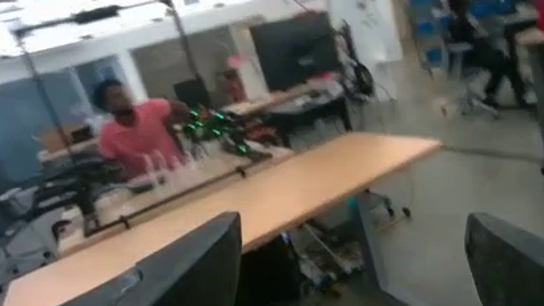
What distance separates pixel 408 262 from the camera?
2359 millimetres

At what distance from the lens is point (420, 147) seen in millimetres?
1821

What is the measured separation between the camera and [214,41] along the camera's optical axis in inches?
179.56

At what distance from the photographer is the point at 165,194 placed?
2195 millimetres

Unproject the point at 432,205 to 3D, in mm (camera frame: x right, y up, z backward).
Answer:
(1109, -362, -2866)

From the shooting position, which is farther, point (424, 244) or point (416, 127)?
point (416, 127)

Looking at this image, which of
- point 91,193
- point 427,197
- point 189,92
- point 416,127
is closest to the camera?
point 91,193

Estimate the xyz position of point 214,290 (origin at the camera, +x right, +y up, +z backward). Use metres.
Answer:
(-0.011, -0.027, -0.087)

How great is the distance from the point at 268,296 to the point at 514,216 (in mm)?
1520

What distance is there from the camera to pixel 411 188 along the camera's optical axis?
3244mm

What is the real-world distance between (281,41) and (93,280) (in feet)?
5.494

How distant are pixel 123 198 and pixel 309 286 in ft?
3.682

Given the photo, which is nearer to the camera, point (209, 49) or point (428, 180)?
point (428, 180)

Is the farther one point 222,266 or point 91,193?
point 91,193

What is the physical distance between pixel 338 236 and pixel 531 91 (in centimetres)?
265.3

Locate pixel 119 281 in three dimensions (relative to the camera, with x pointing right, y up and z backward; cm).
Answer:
(-2.4, -2.0, -7.1)

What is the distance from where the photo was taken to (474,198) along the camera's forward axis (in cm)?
277.7

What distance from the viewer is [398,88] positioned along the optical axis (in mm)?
5412

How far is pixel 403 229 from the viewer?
8.906 ft

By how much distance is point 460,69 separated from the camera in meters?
4.356

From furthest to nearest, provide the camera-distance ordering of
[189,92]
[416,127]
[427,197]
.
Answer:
[416,127] > [189,92] > [427,197]

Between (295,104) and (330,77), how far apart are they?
293 millimetres

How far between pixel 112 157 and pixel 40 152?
2047 mm
